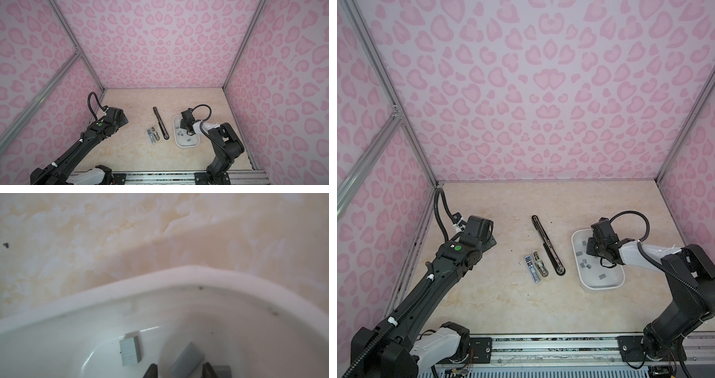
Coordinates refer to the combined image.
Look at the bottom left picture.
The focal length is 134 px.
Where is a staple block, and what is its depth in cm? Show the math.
Position in the image: (186, 362)
Endpoints: (175, 377), (198, 349)
Span in pixels = √((198 − 175)² + (377 − 349)²) = 36 px
Physical span ≈ 2.6 cm
Distance = focal length × physical span / span in pixels = 134 × 2.6 / 36 = 9.7 cm
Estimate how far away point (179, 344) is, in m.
0.100
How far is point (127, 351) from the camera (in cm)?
10.2
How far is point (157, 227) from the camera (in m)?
0.118
